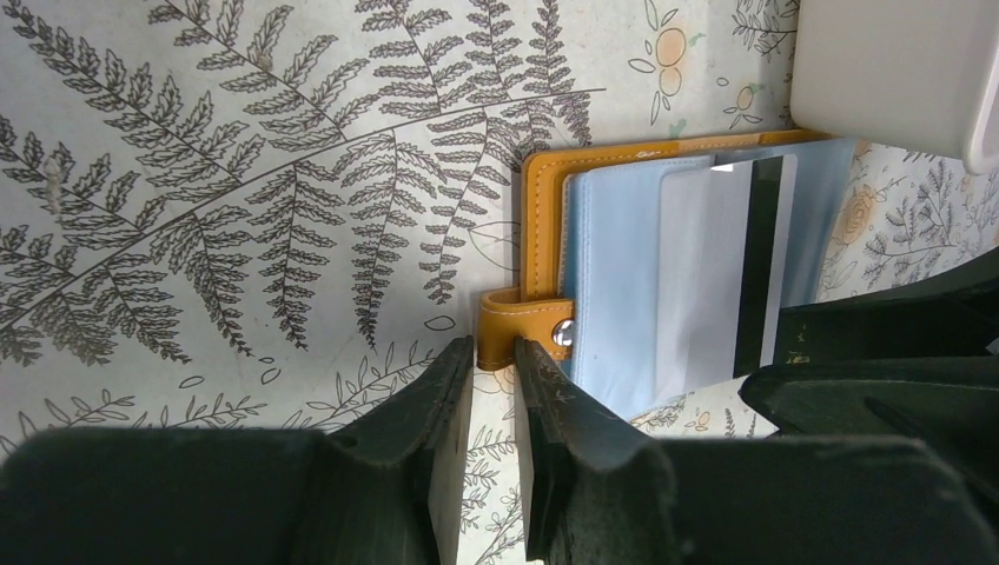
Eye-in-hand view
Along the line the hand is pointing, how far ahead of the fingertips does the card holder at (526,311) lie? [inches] approximately 0.3 in
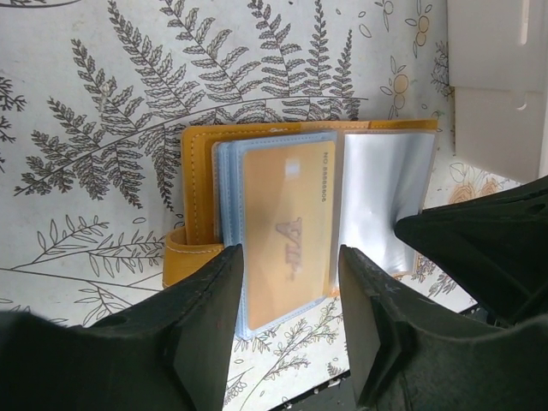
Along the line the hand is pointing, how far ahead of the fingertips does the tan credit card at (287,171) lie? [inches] approximately 1.5 in
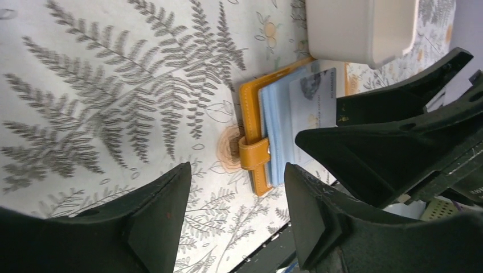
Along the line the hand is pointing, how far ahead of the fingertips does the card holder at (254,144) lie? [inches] approximately 1.5 in
